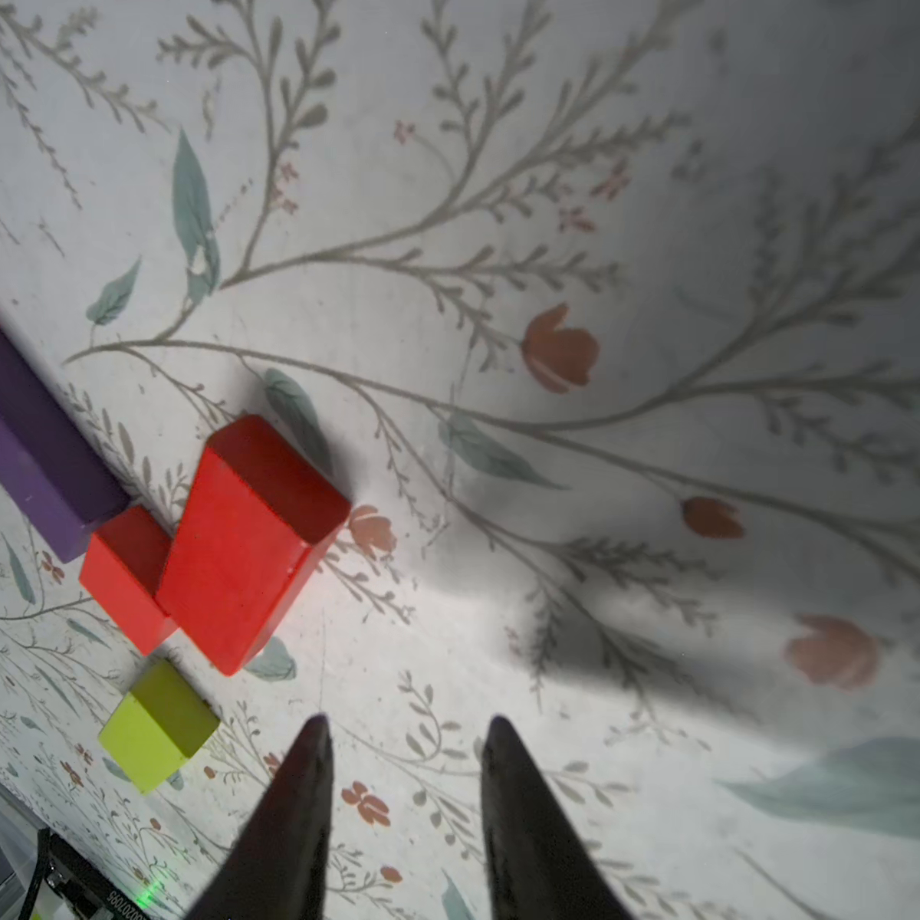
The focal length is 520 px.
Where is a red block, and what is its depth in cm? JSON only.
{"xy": [263, 509], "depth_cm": 9.8}
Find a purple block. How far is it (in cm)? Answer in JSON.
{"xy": [38, 455], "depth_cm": 14.1}
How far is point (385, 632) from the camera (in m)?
0.119
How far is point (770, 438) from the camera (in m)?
0.067
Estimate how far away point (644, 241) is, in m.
0.066
